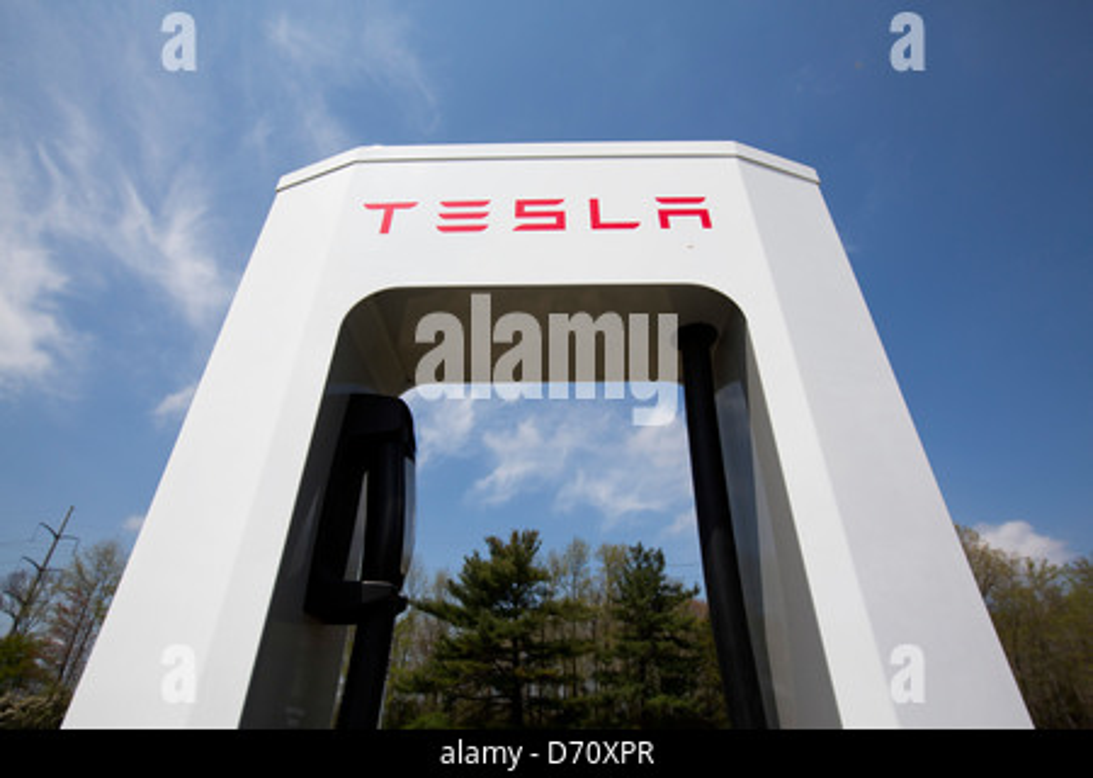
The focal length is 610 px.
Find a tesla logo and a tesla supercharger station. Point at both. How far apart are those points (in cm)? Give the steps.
Tesla logo: at (540, 215), depth ~ 86.2 cm
Tesla supercharger station: at (525, 268), depth ~ 83.0 cm
Offset across the image ~ 8.4 cm
Depth offset = 86.2 - 83.0 = 3.2 cm
Total distance = sqrt(offset across the image**2 + depth offset**2) = sqrt(8.4**2 + 3.2**2) = 9.0 cm
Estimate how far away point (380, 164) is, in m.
0.906
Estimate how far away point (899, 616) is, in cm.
69.8
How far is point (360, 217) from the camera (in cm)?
86.6
